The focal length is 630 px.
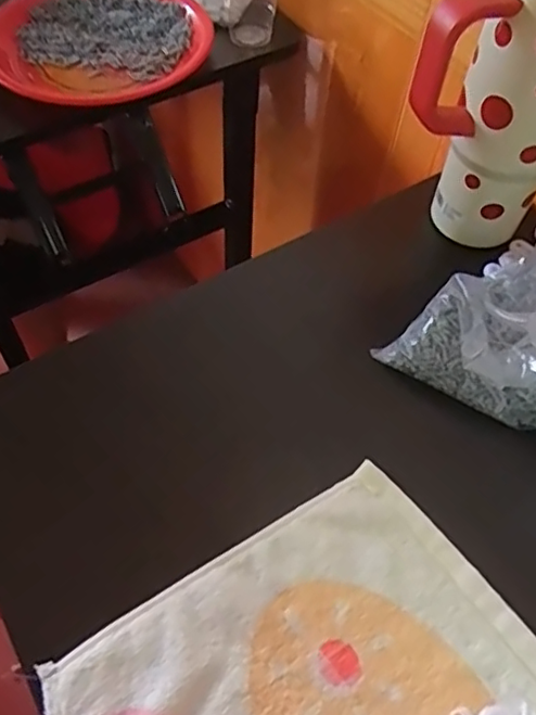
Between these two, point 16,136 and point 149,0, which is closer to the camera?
point 16,136

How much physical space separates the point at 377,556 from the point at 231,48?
0.56 meters

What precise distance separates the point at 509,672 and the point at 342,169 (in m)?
0.58

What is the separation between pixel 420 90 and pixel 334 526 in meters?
0.28

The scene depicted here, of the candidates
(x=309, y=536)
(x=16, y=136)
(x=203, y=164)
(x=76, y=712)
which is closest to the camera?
(x=76, y=712)

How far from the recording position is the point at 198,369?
51.4cm

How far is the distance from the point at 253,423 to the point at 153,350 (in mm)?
116

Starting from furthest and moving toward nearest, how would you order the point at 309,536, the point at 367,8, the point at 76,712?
1. the point at 367,8
2. the point at 309,536
3. the point at 76,712

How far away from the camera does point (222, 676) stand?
1.088ft

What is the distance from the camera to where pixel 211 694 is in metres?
0.33

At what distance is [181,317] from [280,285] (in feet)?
0.28

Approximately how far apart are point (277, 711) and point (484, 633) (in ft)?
0.39

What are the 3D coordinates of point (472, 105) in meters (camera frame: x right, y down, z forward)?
(0.140, -0.172, 0.434)

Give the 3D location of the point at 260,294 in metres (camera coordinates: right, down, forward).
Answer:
(-0.006, -0.051, 0.510)

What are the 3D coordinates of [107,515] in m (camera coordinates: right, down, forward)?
(-0.131, 0.129, 0.517)

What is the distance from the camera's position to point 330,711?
32.8 cm

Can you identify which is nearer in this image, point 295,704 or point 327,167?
point 295,704

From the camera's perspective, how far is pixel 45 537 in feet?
1.63

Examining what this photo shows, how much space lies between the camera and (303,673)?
1.104ft

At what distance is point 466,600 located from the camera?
36.2 cm

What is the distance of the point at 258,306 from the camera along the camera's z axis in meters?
0.51

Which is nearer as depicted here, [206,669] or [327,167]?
[206,669]

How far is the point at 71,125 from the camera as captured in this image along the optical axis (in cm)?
61.8
